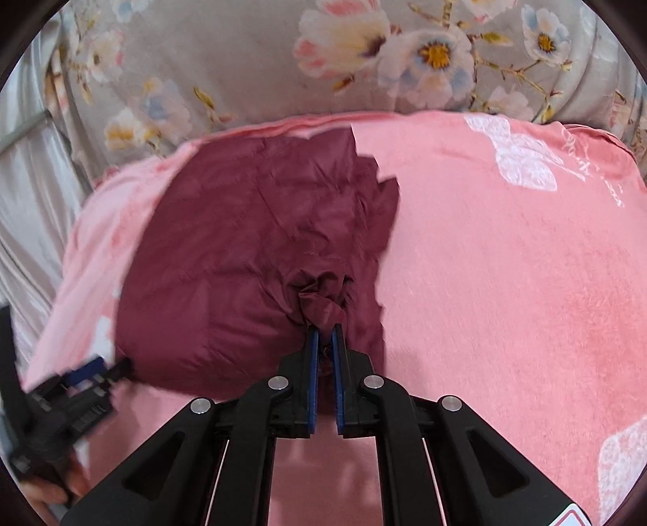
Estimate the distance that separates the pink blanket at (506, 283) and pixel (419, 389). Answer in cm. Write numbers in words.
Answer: Twelve centimetres.
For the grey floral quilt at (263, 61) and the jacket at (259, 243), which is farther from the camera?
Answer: The grey floral quilt.
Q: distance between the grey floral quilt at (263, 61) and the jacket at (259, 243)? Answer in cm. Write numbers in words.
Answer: Forty-one centimetres.
